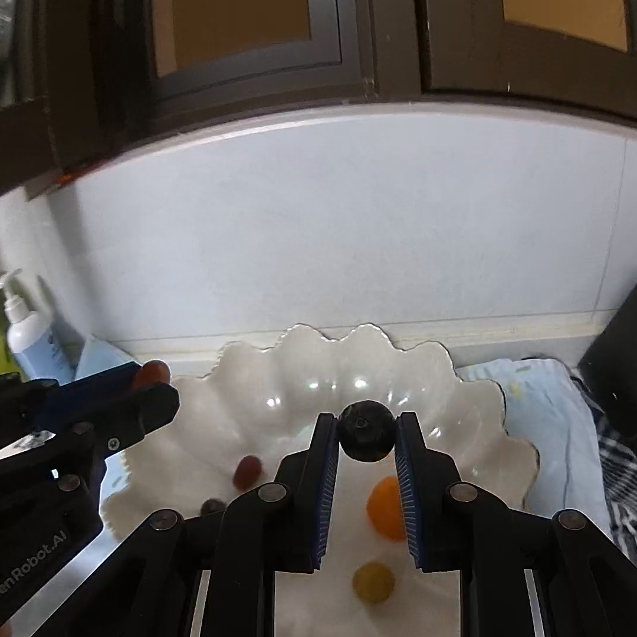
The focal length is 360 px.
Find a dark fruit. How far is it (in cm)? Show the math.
Position in the image: (365, 429)
Edges: (366, 400), (366, 462)
Apparent span = 462 - 400 = 62 px
True span: about 2.2 cm
Distance = focal length * true span / apparent span = 360 * 2.2 / 62 = 12.8 cm
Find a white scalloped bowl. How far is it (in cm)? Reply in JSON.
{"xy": [260, 402], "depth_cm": 31.0}
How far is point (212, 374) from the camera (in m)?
0.294
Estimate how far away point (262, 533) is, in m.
0.060
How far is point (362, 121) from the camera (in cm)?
23.7
